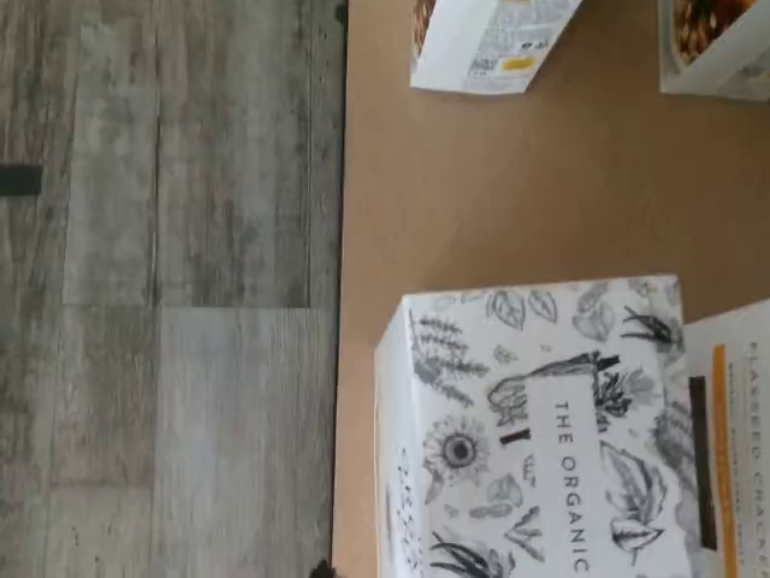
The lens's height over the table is 34.3 centimetres.
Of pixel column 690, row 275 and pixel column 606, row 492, pixel column 690, row 275 is lower.
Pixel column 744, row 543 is 7.7 centimetres above the table.
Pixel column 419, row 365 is 18.3 centimetres above the table.
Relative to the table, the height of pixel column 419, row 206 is 0.0 centimetres.
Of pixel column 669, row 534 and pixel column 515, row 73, pixel column 669, row 534 is higher.
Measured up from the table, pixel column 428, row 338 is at 18.3 centimetres.
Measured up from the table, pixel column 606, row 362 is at 18.7 centimetres.
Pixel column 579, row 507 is 18.9 centimetres above the table.
